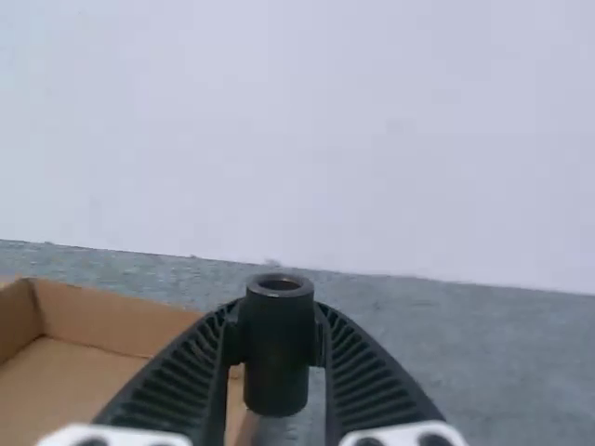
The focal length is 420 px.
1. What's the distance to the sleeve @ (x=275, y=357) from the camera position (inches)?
4.4 inches
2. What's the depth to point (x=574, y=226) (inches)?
14.3 inches
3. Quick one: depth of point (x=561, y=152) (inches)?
13.3 inches
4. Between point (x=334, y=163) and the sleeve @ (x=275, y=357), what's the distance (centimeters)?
25.2 centimeters
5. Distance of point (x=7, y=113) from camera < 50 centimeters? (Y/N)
Y
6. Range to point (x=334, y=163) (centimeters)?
34.6 centimeters
